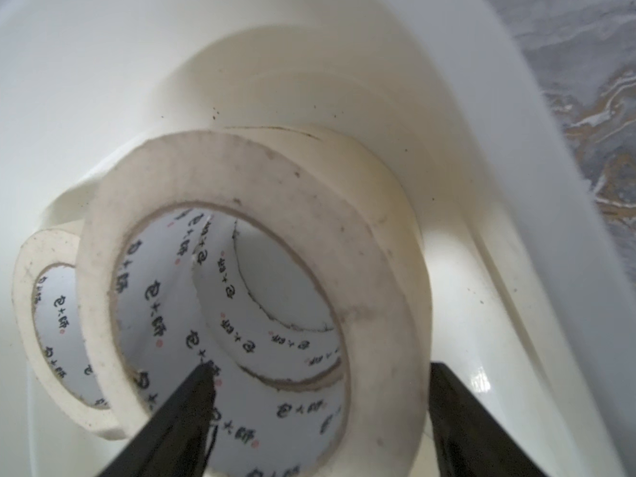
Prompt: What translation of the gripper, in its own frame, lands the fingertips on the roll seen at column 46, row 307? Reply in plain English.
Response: Measured from the fingertips in gripper coordinates, the roll seen at column 46, row 307 lies 161 mm left, 47 mm down and 77 mm forward.

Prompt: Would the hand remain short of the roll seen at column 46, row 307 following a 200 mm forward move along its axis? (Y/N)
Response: N

